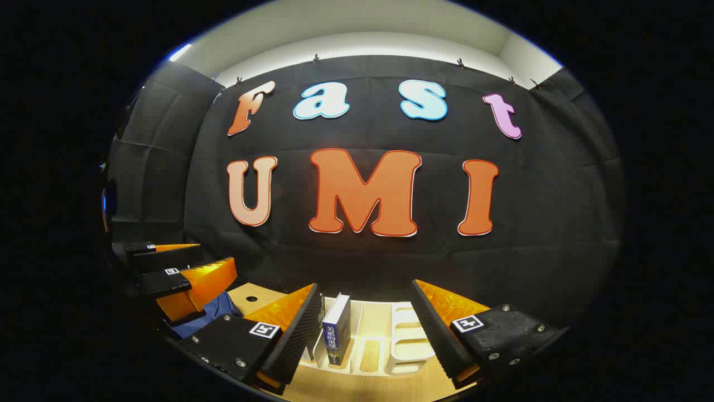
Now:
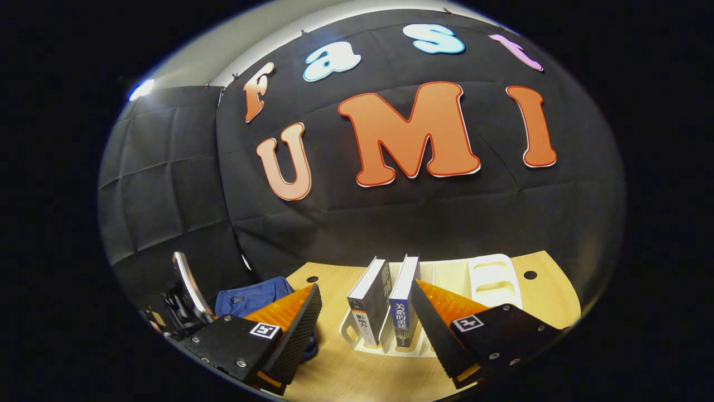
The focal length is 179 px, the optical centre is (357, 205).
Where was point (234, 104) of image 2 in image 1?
[224, 111]
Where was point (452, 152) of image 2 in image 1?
[394, 217]
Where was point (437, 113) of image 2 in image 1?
[391, 180]
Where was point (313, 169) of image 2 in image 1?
[273, 203]
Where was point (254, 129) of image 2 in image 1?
[232, 145]
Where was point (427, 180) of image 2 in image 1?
[369, 236]
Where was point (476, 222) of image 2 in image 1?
[405, 274]
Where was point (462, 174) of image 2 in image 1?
[399, 236]
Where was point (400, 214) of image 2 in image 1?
[339, 258]
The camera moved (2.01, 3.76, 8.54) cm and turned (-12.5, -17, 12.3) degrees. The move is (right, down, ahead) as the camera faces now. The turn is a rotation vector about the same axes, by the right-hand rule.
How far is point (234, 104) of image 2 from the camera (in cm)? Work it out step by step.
In image 1: (224, 111)
Lens distortion: too large to triangulate
Depth ≈ 68.9 cm
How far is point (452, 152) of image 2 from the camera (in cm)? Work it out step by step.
In image 1: (394, 217)
Lens distortion: too large to triangulate
Depth ≈ 40.3 cm
